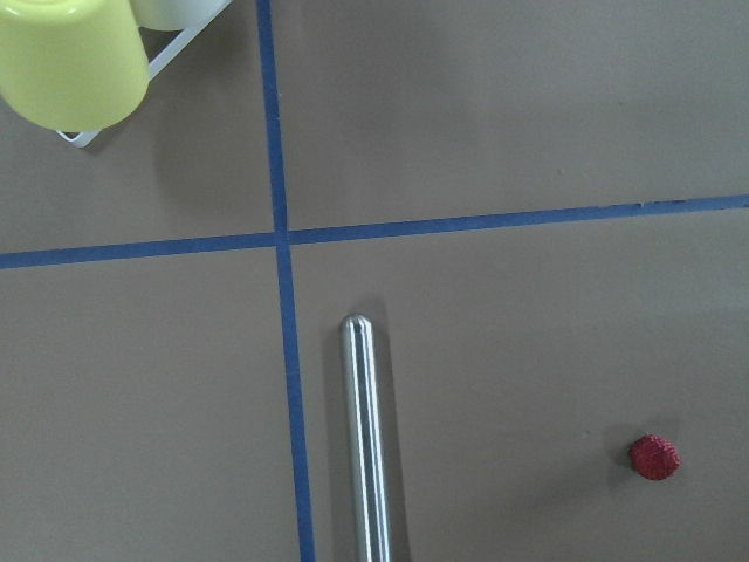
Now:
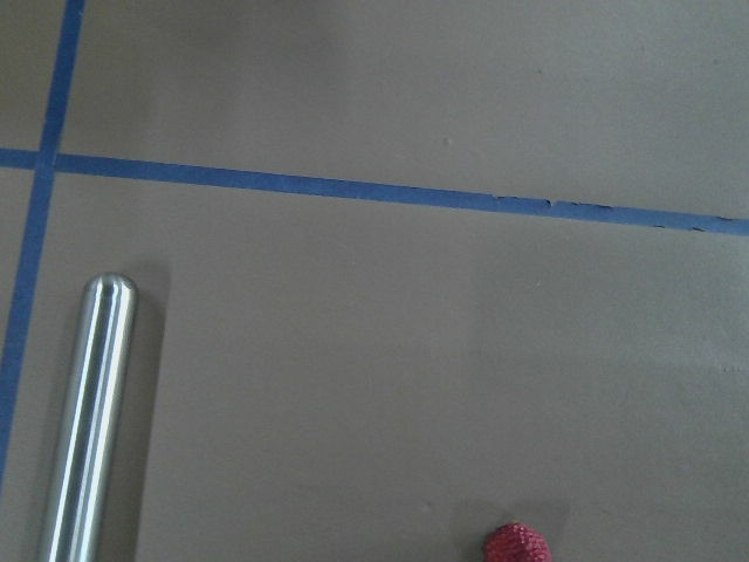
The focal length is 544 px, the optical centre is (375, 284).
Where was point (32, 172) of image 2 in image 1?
[274, 248]
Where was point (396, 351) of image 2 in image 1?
[549, 333]
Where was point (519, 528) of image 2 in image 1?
[654, 438]
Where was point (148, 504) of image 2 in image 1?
[404, 462]
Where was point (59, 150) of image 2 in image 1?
[288, 228]
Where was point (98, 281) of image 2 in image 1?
[349, 321]
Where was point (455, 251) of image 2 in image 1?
[579, 253]
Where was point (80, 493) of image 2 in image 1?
[368, 463]
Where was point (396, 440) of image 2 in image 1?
[559, 394]
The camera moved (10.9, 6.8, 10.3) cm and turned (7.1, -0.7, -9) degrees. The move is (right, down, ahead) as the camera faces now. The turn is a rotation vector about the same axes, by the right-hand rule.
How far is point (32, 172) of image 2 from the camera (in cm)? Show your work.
Same point in image 1: (274, 248)
Lens distortion: small
Without the rotation = (274, 248) rotated by (-7.1, 0.7, 9) degrees = (283, 300)
Shift in x = 283 - 32 = 251 px
Pixels from centre = 283 - 375 = -92 px
Depth = (focal length * move right - pixels from centre * move ahead) / shift = (544 * 10.9 - (-92) * 10.3) / 251 = (5929.6 - (-947.6)) / 251 = 6877.2 / 251 = 27.4 cm
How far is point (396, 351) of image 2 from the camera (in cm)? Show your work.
Same point in image 1: (549, 333)
Lens distortion: small
Without the rotation = (549, 333) rotated by (-7.1, 0.7, 9) degrees = (545, 430)
Shift in x = 545 - 396 = 149 px
Pixels from centre = 545 - 375 = 170 px
Depth = (focal length * move right - pixels from centre * move ahead) / shift = (544 * 10.9 - 170 * 10.3) / 149 = (5929.6 - 1751) / 149 = 4178.6 / 149 = 28.0 cm
